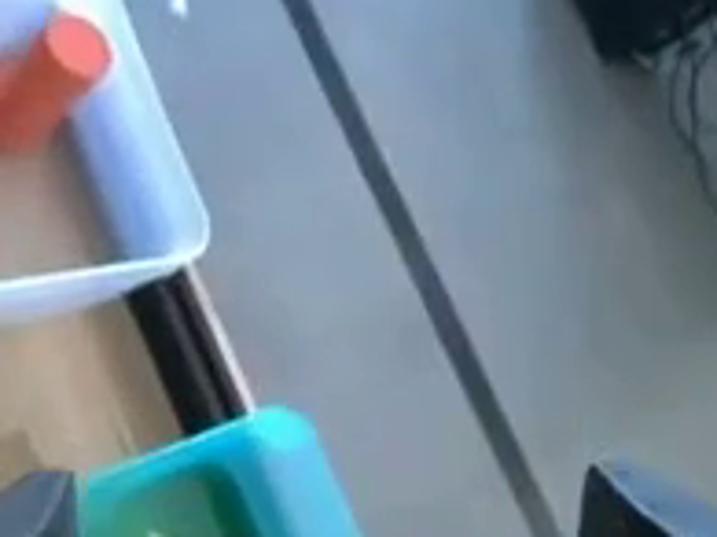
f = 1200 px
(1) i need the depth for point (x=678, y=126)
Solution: 3.05 m
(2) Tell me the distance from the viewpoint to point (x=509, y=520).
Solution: 1.99 m
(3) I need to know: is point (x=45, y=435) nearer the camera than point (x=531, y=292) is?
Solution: yep
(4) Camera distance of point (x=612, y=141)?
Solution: 2.78 m
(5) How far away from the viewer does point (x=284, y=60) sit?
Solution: 2.11 m
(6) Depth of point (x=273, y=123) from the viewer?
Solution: 2.01 m
